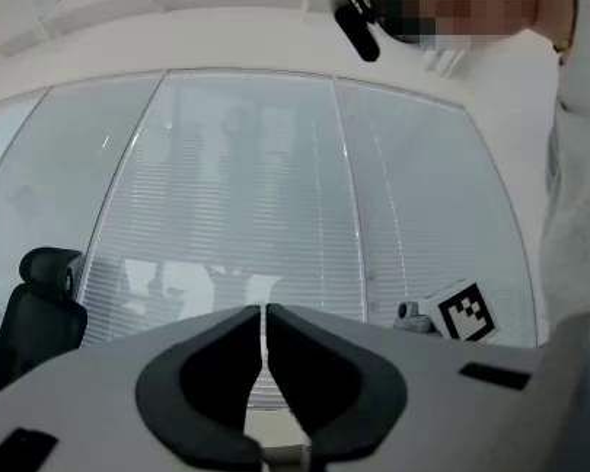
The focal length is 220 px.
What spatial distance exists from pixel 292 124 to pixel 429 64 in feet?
4.772

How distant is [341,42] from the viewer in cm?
133.5

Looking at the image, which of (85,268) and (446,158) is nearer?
(85,268)

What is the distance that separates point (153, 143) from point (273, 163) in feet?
1.961

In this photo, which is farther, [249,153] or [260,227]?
[249,153]

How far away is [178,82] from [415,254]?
1.572 metres

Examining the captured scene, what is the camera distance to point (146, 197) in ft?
2.569

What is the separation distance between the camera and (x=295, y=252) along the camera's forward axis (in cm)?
83.0

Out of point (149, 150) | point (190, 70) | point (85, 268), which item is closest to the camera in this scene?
point (85, 268)

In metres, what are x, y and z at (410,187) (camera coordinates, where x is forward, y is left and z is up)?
(1.019, -0.571, 0.226)

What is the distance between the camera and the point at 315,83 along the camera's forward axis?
1148 mm

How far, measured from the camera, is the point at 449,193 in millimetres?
1058

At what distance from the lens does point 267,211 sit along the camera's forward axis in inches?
33.81

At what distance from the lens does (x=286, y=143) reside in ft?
3.190

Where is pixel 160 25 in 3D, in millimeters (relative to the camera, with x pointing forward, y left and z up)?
(1170, 1139, 1840)

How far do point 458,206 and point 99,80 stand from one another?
7.836ft

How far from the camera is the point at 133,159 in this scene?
2.675ft

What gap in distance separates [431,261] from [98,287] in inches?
54.21

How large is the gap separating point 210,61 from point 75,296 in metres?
1.508

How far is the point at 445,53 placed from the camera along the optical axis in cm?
125.9

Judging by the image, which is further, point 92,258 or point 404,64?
point 404,64

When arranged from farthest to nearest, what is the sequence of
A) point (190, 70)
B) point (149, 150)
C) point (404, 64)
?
point (404, 64), point (190, 70), point (149, 150)

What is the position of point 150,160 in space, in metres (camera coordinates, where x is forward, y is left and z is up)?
(0.831, 0.658, 0.333)
